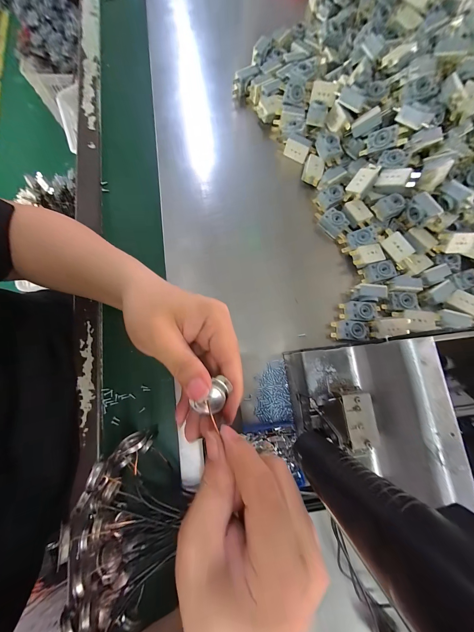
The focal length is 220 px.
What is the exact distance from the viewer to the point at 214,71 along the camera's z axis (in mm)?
403

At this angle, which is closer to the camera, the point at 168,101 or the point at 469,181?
the point at 469,181

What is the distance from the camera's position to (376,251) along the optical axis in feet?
1.05

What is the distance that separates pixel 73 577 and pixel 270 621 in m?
0.22

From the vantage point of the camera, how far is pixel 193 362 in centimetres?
16.0

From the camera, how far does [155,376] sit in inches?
12.45

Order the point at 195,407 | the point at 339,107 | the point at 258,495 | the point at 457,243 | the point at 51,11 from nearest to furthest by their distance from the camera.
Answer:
the point at 258,495 < the point at 195,407 < the point at 457,243 < the point at 339,107 < the point at 51,11

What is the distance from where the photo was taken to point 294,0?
0.64 m

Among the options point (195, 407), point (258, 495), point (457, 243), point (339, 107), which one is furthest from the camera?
point (339, 107)

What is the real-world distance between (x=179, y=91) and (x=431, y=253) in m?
0.49

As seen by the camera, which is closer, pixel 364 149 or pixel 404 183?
pixel 404 183

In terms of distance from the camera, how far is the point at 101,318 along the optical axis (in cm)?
32.6

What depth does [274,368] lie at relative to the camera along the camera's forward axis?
29.6 cm

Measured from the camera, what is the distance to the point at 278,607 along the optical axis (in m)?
0.09

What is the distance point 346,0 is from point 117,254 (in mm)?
661

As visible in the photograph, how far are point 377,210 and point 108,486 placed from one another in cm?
48.3

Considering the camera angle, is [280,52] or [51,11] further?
[51,11]

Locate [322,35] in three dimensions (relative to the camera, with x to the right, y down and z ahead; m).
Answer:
(0.150, -0.493, 0.393)

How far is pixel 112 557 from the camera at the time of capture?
0.23 meters

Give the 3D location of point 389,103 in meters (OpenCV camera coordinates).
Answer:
(0.222, -0.310, 0.326)

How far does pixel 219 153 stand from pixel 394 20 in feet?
1.21

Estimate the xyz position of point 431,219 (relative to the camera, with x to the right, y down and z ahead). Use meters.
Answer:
(0.262, -0.130, 0.301)

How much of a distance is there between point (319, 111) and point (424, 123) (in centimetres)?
14.1
